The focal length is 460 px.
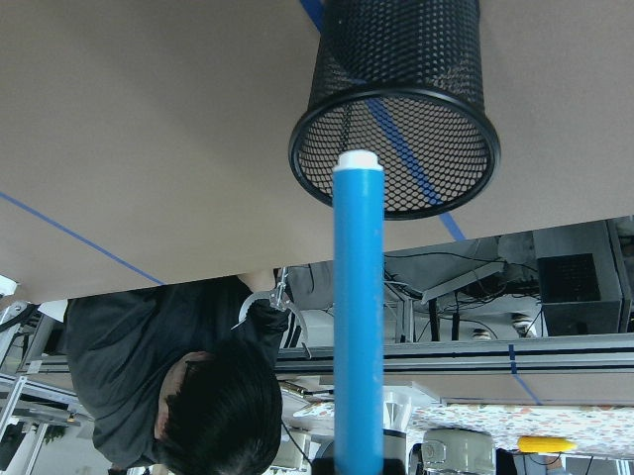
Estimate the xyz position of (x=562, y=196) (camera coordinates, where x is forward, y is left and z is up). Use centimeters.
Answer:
(36.3, -19.5, 3.1)

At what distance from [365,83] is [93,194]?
367 mm

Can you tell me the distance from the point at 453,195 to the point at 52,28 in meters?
0.261

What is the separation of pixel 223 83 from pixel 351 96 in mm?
153

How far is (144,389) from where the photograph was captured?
87.0cm

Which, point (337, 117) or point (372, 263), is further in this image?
point (337, 117)

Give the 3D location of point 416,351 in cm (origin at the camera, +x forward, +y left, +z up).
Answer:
(103.7, -22.5, -26.4)

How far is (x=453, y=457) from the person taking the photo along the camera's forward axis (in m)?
1.567

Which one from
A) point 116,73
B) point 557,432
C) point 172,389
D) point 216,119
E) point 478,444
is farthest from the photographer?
point 478,444

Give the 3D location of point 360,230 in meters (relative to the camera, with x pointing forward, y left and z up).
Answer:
(0.131, -0.012, 0.002)

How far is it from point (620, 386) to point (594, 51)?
0.883 meters

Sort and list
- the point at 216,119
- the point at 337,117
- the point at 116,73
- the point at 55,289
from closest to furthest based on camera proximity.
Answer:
the point at 337,117 → the point at 116,73 → the point at 216,119 → the point at 55,289

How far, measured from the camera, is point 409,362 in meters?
1.037

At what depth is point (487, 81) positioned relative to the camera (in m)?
0.276

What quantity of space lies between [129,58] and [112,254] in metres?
0.351

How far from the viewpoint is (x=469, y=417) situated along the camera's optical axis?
1385mm

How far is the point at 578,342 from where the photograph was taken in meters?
0.871

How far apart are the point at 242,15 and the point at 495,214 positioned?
26.3 cm

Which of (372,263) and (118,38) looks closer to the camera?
(372,263)

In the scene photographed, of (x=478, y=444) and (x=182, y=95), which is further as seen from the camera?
(x=478, y=444)

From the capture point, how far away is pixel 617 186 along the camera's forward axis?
13.54 inches

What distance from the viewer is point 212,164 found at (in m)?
0.387

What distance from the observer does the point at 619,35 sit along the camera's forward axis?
0.238 metres
